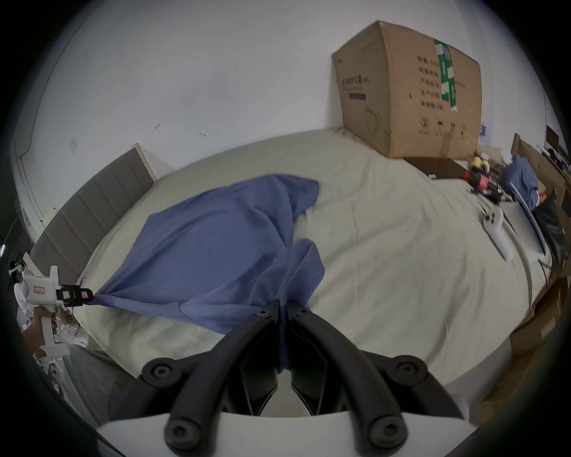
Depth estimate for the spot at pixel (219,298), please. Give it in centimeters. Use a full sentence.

The spot at pixel (219,298) sits 22.5cm from the camera.

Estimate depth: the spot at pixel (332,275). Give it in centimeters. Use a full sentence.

The depth of the spot at pixel (332,275) is 24.1cm.

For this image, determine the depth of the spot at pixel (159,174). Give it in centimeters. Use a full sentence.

From the lens, the spot at pixel (159,174) is about 112.0cm away.

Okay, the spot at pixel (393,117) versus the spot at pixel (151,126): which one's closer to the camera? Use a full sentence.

Comparing the spot at pixel (393,117) with the spot at pixel (151,126), the nearer to the camera is the spot at pixel (393,117).

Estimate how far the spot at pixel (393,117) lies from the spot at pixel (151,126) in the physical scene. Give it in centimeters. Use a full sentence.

distance from the spot at pixel (151,126) to the spot at pixel (393,117) is roughly 147.9cm

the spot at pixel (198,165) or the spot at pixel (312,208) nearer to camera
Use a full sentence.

The nearer to the camera, of the spot at pixel (198,165) and the spot at pixel (312,208), is the spot at pixel (312,208).

